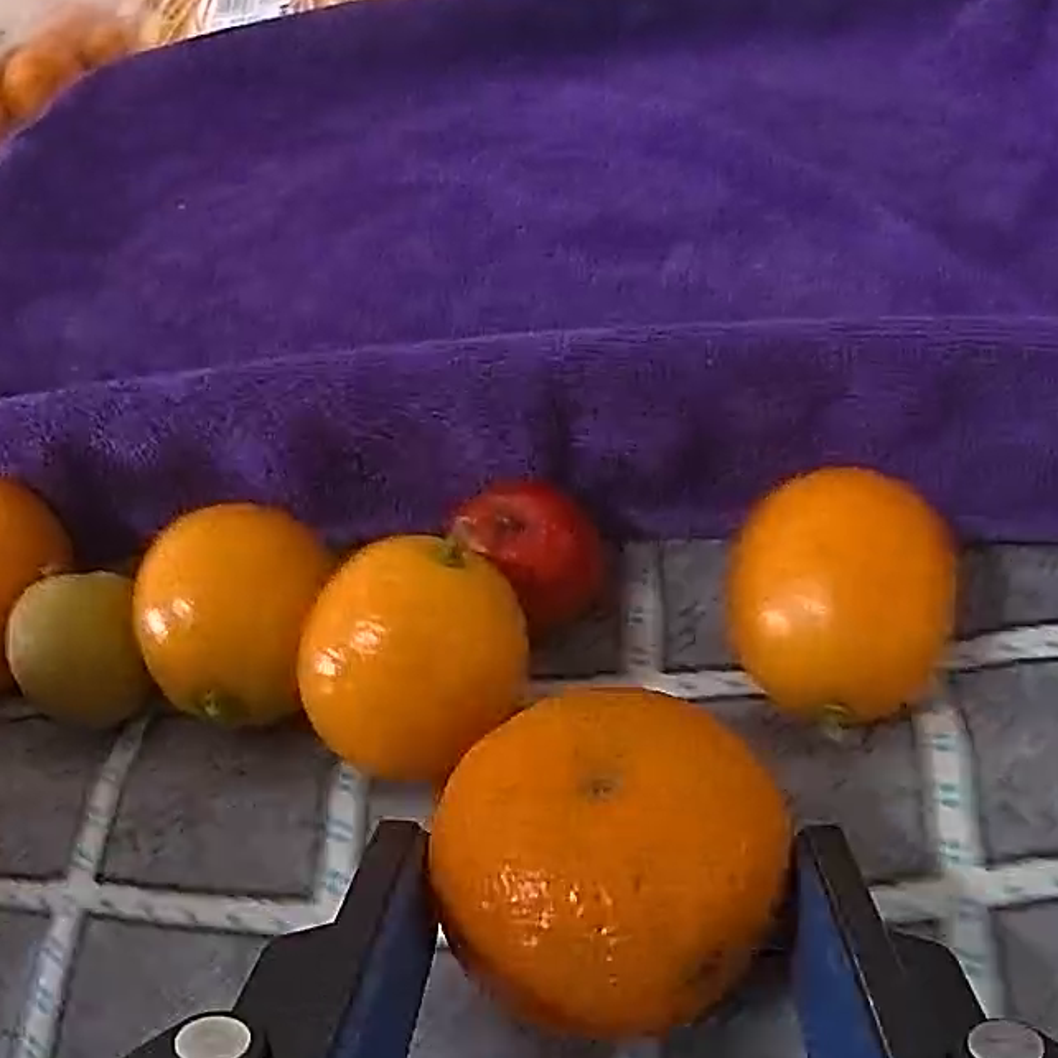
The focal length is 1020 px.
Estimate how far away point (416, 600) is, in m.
0.130
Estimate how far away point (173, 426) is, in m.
0.154
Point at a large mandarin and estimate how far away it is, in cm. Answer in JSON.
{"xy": [612, 864], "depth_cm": 9.8}
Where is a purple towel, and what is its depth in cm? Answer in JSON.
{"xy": [674, 246], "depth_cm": 21.3}
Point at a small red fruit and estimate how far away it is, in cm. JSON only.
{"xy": [534, 547], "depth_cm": 14.8}
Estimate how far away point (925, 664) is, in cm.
12.8
